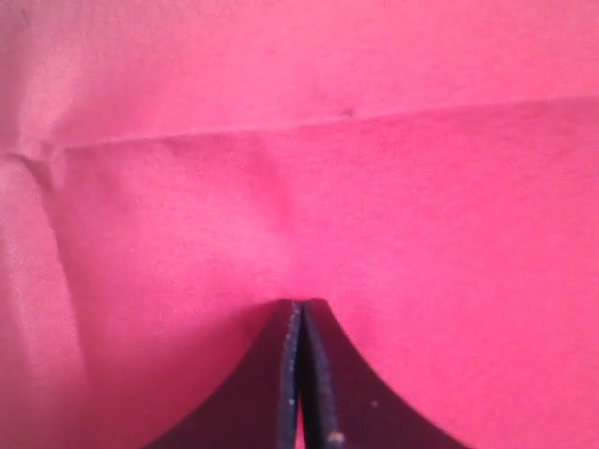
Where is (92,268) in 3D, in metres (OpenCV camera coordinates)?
(-0.051, 0.016, 0.116)

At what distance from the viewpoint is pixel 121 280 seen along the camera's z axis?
0.380ft

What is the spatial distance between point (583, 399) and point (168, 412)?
105mm

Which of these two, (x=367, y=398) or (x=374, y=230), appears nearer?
(x=367, y=398)

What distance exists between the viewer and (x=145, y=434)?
0.118 metres

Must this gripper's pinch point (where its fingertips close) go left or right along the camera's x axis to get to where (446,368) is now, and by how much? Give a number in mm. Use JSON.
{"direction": "right", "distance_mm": 36}

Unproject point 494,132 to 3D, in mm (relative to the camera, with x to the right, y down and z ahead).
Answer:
(48, -18, 113)

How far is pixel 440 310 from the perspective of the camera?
116 mm

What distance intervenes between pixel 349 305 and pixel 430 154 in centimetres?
4.2

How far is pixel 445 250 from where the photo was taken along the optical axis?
115mm

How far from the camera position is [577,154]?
11.4 cm

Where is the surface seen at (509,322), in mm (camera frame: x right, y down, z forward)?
(53, 29, 116)

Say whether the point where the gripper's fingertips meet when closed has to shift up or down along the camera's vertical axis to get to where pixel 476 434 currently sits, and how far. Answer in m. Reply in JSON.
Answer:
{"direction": "down", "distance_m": 0.024}

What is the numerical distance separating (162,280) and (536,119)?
0.100 m

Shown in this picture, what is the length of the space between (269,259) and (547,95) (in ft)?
0.259

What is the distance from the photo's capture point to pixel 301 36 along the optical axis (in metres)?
0.112

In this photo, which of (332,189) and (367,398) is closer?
(367,398)

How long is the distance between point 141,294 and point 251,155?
44 mm

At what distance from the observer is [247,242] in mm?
115

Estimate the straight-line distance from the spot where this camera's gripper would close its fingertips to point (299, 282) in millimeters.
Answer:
15

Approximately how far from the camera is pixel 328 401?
2.88 inches

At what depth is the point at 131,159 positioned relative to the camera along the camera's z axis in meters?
0.114

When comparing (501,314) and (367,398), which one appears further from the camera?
(501,314)

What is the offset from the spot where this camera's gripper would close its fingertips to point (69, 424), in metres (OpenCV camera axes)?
(-0.060, 0.023, 0.000)

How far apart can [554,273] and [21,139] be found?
13.5 centimetres
